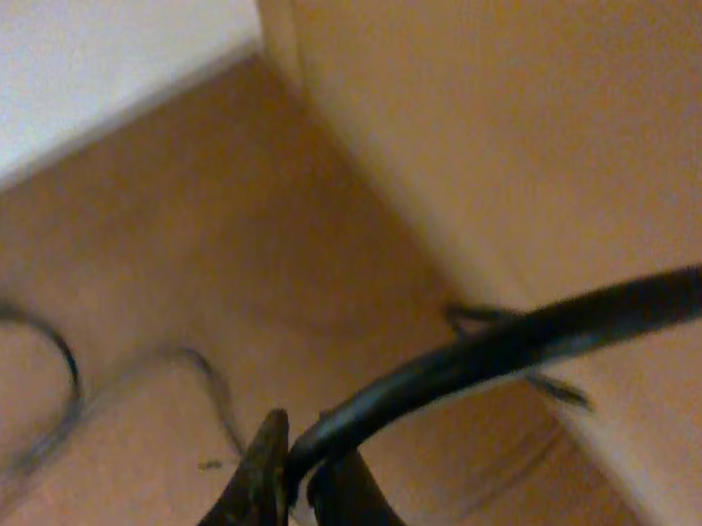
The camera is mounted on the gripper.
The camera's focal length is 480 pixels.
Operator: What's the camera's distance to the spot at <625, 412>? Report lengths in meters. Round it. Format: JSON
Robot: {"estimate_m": 0.30}
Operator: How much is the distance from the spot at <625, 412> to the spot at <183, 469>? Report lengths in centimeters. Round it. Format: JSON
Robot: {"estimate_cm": 28}
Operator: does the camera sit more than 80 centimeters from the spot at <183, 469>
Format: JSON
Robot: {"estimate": false}
